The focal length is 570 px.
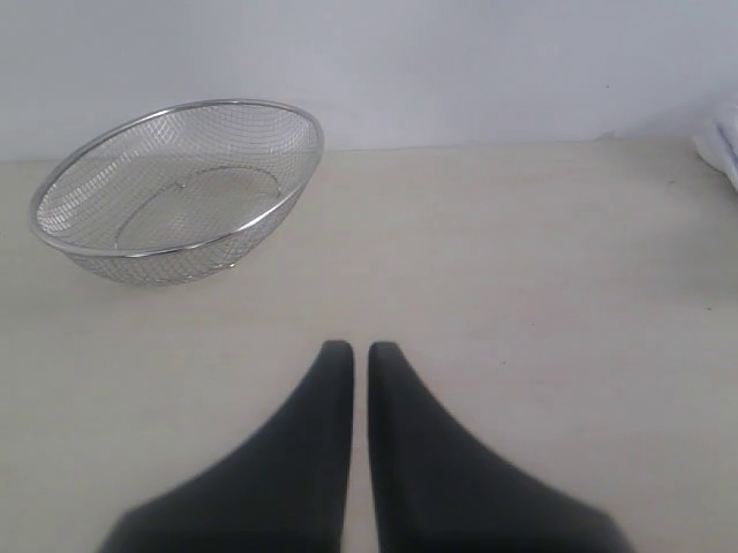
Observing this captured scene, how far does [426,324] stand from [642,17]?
1.388ft

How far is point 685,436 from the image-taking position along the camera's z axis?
1.099 feet

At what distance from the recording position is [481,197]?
57.8 cm

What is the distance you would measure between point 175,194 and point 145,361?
0.777ft

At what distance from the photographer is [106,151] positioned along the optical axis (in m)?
0.584

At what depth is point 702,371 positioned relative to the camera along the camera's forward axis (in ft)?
1.239

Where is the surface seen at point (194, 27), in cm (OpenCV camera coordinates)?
(-17.3, -22.5, 57.4)

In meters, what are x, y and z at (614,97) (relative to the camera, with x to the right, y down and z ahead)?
(0.283, -0.176, 0.656)

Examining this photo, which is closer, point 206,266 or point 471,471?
point 471,471

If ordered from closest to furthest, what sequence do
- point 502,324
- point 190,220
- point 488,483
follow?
point 488,483 < point 502,324 < point 190,220

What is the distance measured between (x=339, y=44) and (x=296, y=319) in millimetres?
319

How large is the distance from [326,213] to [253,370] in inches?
8.38

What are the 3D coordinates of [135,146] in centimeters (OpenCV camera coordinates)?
(-24.8, -11.2, 61.3)

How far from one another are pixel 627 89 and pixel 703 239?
22.3 cm

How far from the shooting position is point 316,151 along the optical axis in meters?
0.527

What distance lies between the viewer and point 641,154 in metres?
0.661

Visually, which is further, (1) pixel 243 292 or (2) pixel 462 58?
(2) pixel 462 58

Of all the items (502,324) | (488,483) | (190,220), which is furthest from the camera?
(190,220)

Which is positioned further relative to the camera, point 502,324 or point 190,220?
point 190,220

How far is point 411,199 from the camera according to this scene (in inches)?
22.70

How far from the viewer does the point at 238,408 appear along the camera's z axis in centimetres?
35.3

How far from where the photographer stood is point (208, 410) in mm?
351

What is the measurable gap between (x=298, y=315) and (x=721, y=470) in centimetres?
28.0
